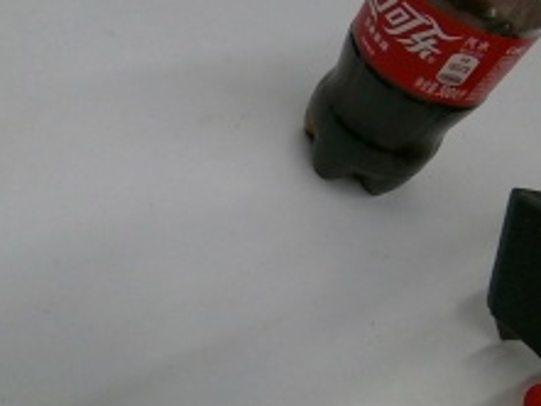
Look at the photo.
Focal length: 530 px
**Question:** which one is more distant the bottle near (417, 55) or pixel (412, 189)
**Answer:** pixel (412, 189)

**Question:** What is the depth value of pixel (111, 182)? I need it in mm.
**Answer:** 222

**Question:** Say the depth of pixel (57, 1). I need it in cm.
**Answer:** 27.8

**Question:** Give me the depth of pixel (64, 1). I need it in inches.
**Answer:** 11.0

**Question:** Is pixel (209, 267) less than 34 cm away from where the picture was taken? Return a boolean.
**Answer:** True

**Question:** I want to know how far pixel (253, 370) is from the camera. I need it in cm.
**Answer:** 19.6

